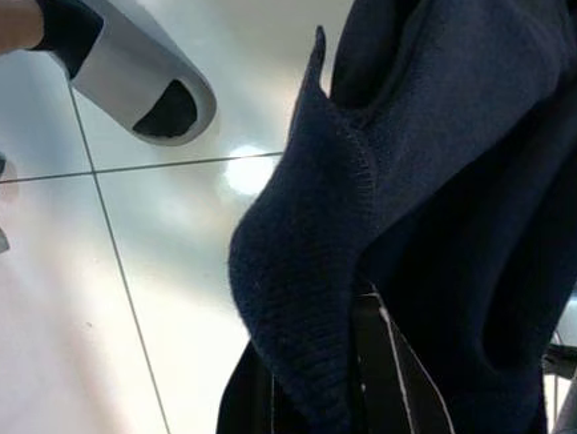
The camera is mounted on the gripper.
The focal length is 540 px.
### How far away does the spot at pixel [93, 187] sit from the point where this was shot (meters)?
about 0.763 m

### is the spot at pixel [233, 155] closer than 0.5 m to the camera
no

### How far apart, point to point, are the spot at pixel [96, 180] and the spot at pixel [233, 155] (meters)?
about 0.218 m

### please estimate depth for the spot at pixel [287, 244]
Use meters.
about 0.074 m

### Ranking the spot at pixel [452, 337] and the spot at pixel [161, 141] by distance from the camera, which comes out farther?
the spot at pixel [161, 141]

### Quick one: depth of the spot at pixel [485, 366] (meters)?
about 0.117 m

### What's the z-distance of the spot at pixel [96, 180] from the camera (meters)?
about 0.757 m

